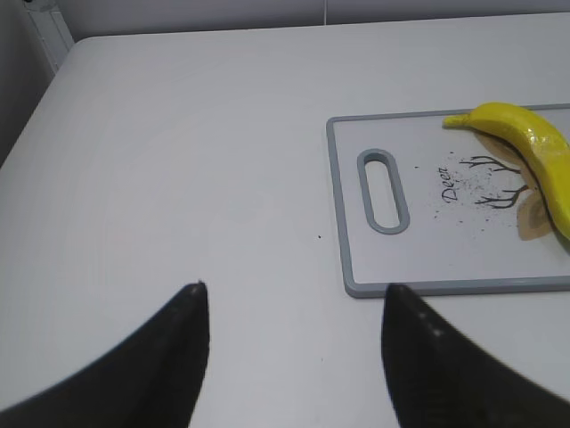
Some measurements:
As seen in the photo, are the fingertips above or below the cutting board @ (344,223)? below
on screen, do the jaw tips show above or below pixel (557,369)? above
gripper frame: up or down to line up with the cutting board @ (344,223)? down
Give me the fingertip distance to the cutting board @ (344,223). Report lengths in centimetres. 29.4
